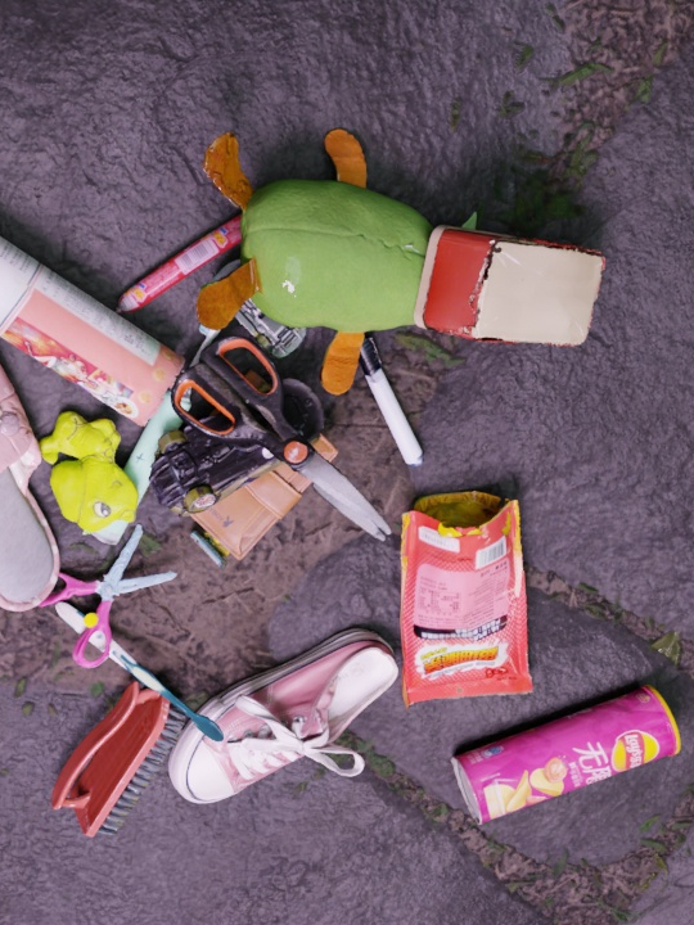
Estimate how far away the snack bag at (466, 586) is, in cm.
109.7
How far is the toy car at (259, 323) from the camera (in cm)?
99.1
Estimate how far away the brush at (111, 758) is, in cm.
107.2
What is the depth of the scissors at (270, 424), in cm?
93.8
